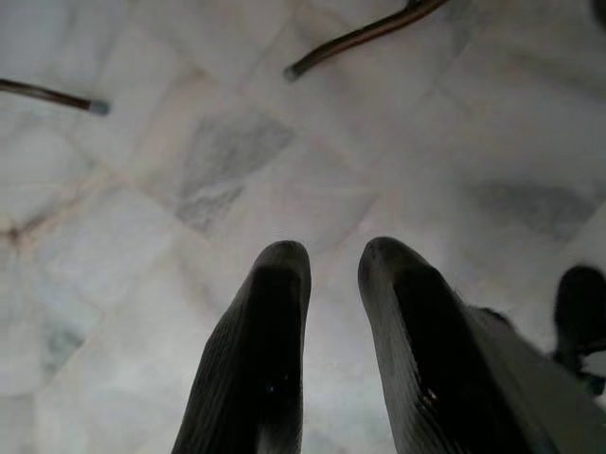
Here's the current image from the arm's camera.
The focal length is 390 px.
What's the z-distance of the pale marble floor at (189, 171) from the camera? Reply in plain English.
Approximately 28.2 in.

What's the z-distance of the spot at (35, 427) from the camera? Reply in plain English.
Approximately 30.1 in.

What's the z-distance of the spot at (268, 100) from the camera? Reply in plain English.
Approximately 27.5 in.

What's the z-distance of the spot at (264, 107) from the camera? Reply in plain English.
Approximately 27.4 in.

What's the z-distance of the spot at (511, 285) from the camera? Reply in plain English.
Approximately 23.9 in.

